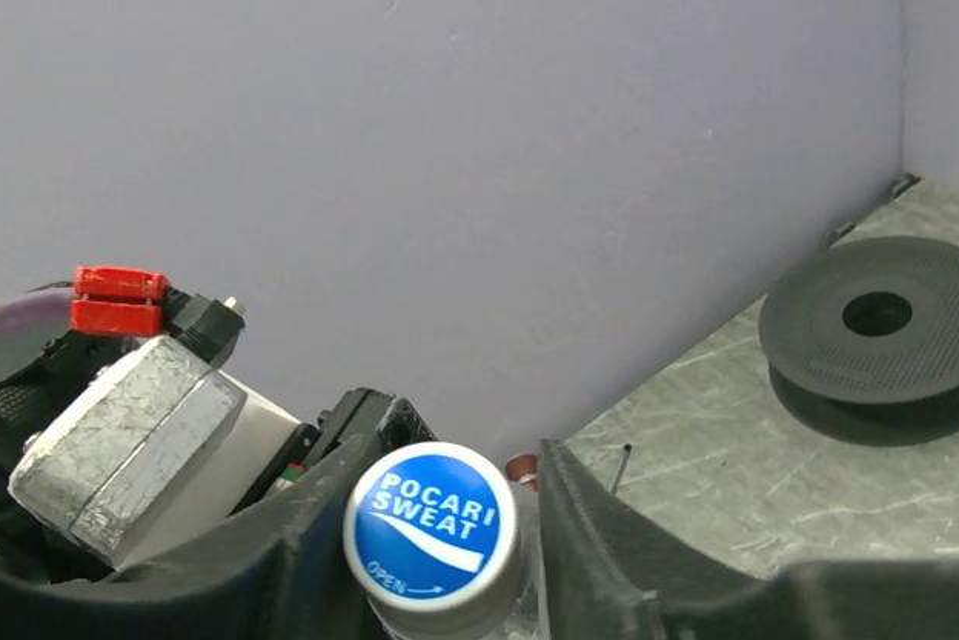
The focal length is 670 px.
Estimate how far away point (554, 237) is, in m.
0.637
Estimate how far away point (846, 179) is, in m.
0.749
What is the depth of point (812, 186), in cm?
73.3
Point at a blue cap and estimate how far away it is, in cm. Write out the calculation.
Location: (431, 537)
Edges: (430, 442), (430, 614)
Apparent size = 614 - 442 = 172 px
Actual size ~ 2.8 cm
Distance from the camera = focal length * actual size / apparent size = 670 * 2.8 / 172 = 10.9 cm
